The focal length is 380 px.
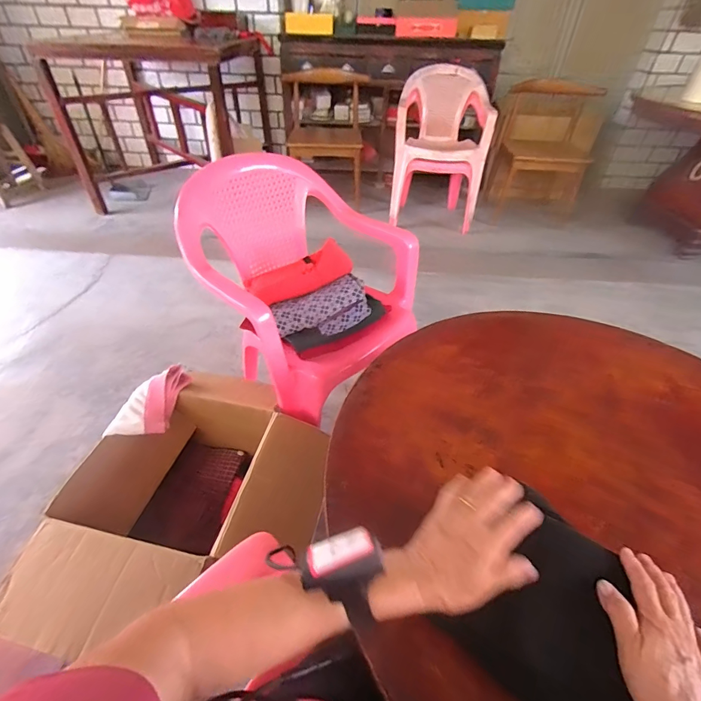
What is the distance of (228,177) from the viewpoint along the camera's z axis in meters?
0.944

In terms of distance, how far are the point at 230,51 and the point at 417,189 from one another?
1272 millimetres

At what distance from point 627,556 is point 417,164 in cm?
198.3

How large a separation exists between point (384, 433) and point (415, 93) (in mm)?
2037

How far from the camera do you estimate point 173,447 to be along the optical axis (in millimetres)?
886

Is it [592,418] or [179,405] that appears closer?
[592,418]

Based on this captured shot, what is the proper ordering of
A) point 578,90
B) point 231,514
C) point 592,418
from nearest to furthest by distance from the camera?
1. point 592,418
2. point 231,514
3. point 578,90

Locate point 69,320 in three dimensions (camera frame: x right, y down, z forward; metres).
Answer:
(-1.137, -0.120, 1.540)

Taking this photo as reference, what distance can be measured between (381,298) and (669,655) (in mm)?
887

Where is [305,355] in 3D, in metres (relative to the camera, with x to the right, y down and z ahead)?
(-0.109, 0.012, 0.915)

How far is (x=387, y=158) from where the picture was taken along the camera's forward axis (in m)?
2.462

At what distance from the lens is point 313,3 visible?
211.4 cm

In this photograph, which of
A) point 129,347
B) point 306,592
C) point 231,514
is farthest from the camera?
point 129,347

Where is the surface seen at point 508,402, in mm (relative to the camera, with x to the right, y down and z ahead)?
(265, 88, 638)

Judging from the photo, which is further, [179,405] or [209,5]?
[209,5]

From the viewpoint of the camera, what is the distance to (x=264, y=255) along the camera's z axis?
106.1cm

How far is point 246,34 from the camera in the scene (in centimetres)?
208.5

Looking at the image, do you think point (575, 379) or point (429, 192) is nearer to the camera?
point (575, 379)

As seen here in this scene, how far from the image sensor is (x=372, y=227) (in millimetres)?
1051

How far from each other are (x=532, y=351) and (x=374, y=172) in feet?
7.142

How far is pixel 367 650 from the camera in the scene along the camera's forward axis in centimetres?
38.2

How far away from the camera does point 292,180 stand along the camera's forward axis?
40.88 inches

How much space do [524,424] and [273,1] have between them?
253.5 cm
